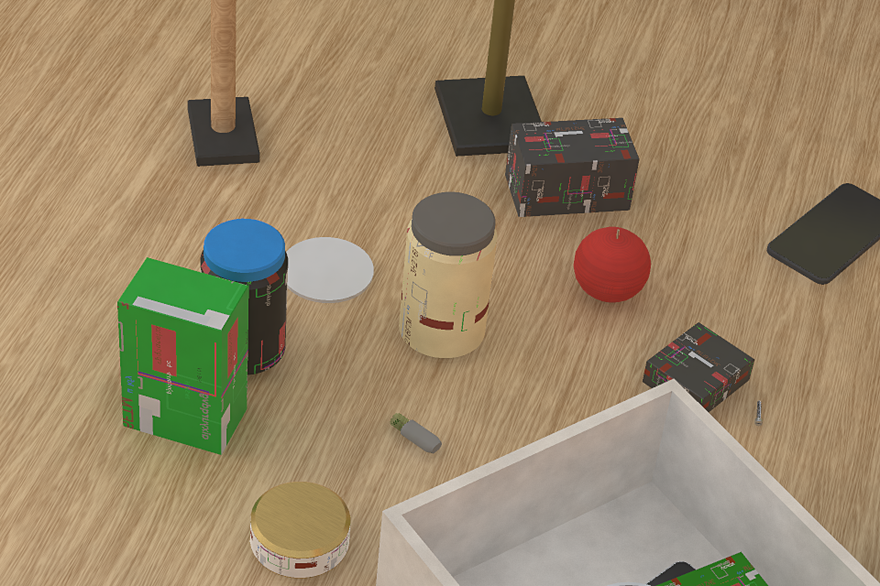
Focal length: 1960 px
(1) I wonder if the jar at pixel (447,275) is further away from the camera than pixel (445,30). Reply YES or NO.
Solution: NO
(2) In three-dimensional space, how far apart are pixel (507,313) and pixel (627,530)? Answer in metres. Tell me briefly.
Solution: Looks like 0.29 meters.
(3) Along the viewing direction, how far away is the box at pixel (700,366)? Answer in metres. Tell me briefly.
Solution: 1.84 meters, roughly.
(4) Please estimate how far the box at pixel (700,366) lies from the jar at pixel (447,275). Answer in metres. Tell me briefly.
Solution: Just about 0.26 meters.
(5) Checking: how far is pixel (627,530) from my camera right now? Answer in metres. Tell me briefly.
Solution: Estimated at 1.72 meters.
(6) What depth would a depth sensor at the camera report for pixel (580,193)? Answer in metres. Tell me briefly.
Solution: 2.02 meters, roughly.
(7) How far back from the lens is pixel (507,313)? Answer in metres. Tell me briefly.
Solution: Somewhere near 1.92 meters.
